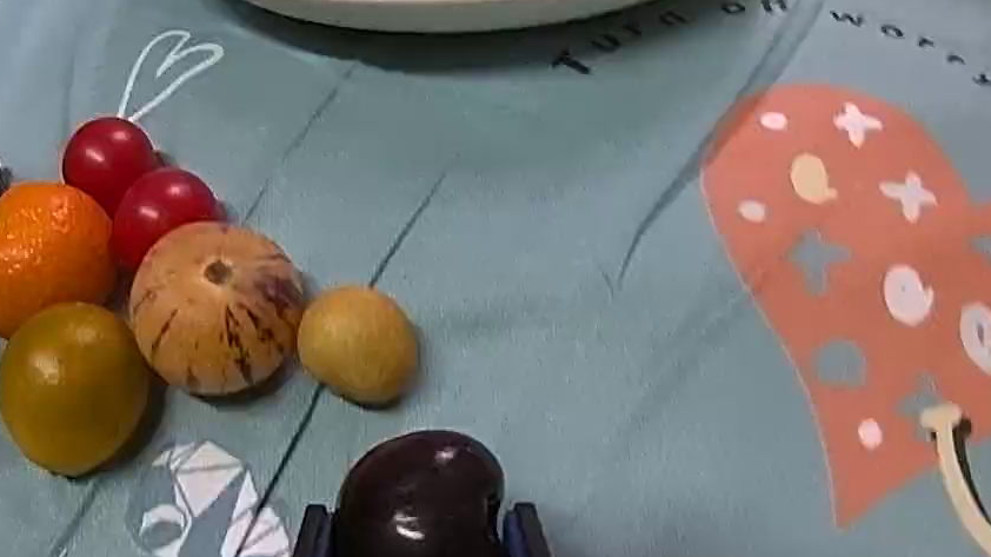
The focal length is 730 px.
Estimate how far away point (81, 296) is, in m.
0.175
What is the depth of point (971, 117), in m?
0.190
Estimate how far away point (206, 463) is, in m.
0.168
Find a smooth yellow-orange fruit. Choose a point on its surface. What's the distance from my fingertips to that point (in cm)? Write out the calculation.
Where the fingertips would meet: pixel (431, 544), depth ~ 12.9 cm
Smooth yellow-orange fruit: pixel (359, 347), depth ~ 15.8 cm
Ahead = object depth - fingertip depth = 15.8 - 12.9 = 2.9 cm
Right of the fingertips ~ -1.6 cm
Down from the fingertips ~ -3.6 cm
Straight-line distance = sqrt(ahead**2 + right**2 + down**2) = sqrt(2.9**2 + (-1.6)**2 + (-3.6)**2) = 4.9 cm
